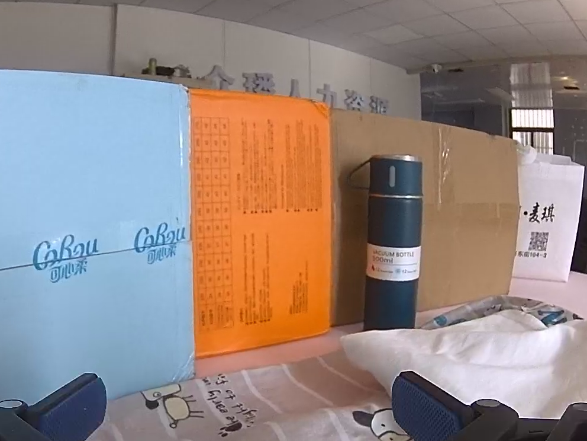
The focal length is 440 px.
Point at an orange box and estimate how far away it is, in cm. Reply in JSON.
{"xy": [259, 229], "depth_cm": 47.9}
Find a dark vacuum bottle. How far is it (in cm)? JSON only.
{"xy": [394, 241], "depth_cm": 48.3}
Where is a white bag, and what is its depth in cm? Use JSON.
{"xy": [543, 229], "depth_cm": 75.6}
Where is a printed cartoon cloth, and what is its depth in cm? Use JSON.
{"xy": [284, 431], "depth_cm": 27.5}
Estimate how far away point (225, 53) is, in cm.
415.0
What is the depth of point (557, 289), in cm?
72.9
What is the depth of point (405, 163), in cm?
46.2
